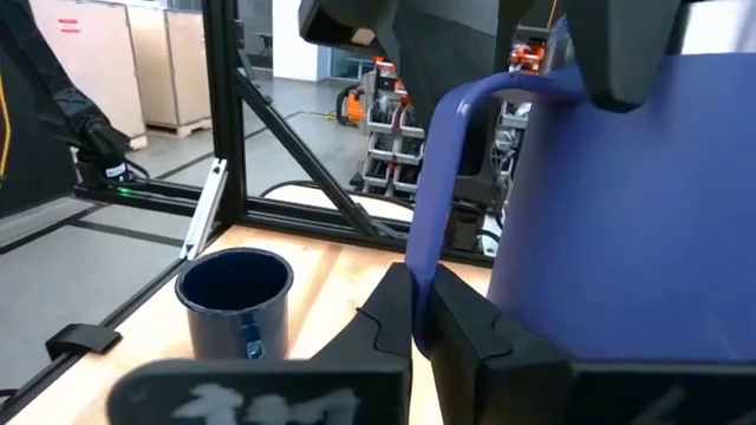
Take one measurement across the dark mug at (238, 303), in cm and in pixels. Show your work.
True size ≈ 8.3 cm
Edge pixels: (182, 303), (286, 303)
Size in the image = 286 - 182 = 104 px
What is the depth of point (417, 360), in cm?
39.3
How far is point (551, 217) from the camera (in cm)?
8.6
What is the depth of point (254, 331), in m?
0.32
